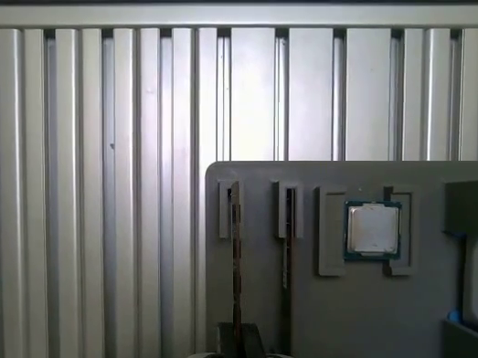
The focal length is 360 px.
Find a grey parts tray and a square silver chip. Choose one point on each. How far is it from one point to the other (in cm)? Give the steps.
Grey parts tray: at (371, 315), depth: about 24.3 cm
Square silver chip: at (373, 221), depth: about 22.8 cm
Difference across the image: about 6.4 cm
Depth difference = 24.3 - 22.8 = 1.5 cm
Distance = sqrt(difference across the image^2 + depth difference^2) = sqrt(6.4^2 + 1.5^2) = 6.6 cm
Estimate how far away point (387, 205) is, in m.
0.23
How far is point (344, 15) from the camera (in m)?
0.24
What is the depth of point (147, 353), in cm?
25.1
